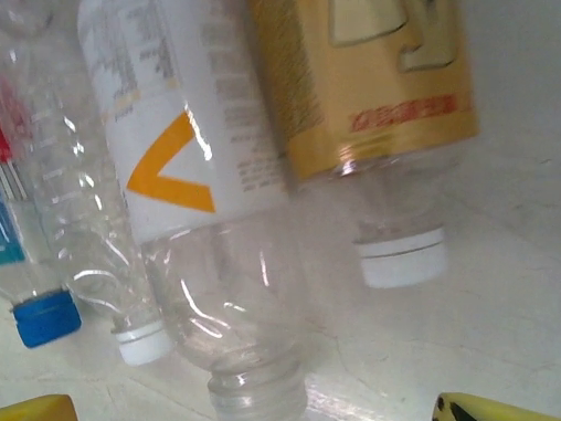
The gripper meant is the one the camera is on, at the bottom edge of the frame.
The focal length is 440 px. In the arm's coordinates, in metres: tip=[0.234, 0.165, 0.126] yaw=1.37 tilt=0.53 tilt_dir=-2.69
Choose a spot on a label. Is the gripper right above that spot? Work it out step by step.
Label: at (366, 63)
Spot straight below the gripper: (335, 316)
Error right in the picture ≈ 0.020 m
Error up in the picture ≈ 0.089 m
Picture right, in the arm's axes = (cos(yaw), sin(yaw)) = (cos(1.37), sin(1.37)) = (0.199, 0.980)
Picture up, in the arm's axes = (-sin(yaw), cos(yaw)) = (-0.980, 0.199)
Move = error right × picture right + error up × picture up = 0.020 × (0.199, 0.980) + 0.089 × (-0.980, 0.199) = (-0.083, 0.037) m
New position = tip + move = (0.234, 0.165) + (-0.083, 0.037) = (0.151, 0.202) m
Distance to move = √((-0.083)² + 0.037²) = 0.091 m
Lined up (within 0.02 m)? 0.091 ≥ 0.02, so no
